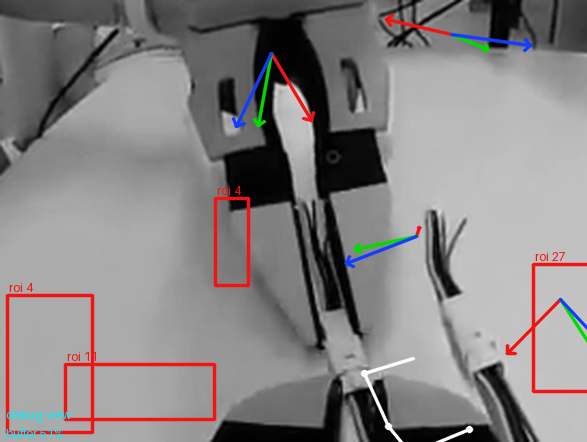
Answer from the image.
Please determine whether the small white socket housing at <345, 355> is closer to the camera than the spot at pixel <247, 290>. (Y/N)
Y.
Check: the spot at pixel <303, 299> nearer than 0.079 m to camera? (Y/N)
N.
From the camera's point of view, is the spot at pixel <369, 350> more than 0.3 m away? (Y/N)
N.
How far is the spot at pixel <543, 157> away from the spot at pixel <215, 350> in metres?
0.232 m.
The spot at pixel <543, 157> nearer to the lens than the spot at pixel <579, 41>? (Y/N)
Y.
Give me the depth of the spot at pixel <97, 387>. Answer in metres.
0.138 m.
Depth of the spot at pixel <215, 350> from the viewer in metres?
0.152 m.
